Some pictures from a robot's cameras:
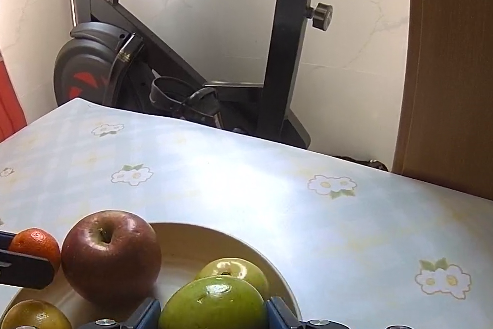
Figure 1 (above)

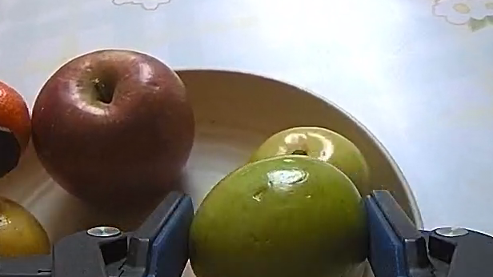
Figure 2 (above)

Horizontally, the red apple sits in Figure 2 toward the left.
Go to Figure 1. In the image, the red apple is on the left.
